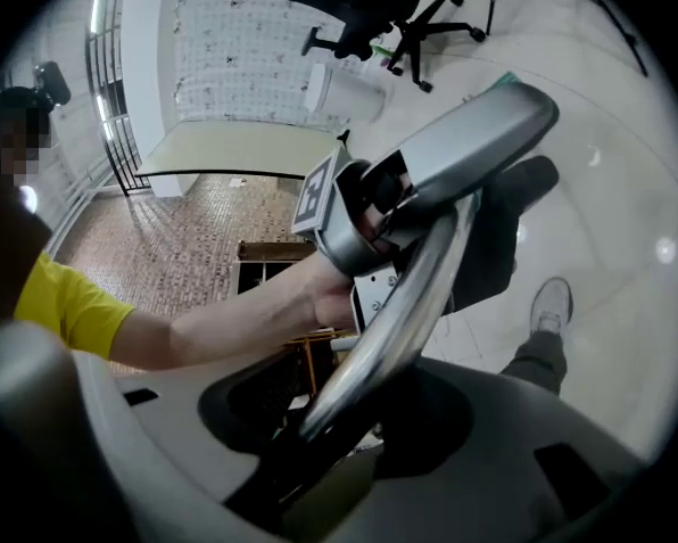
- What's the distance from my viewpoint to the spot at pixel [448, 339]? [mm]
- Around 638 mm.
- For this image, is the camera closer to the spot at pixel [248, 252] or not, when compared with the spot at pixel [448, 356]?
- No
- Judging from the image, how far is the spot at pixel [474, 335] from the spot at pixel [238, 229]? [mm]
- About 2880 mm, straight-line.
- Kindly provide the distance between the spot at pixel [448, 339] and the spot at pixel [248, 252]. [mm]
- I'd say 1824 mm.
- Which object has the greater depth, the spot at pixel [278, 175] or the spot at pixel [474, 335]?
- The spot at pixel [278, 175] is further away.
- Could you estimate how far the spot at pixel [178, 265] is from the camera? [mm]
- The spot at pixel [178, 265] sits about 1786 mm away.
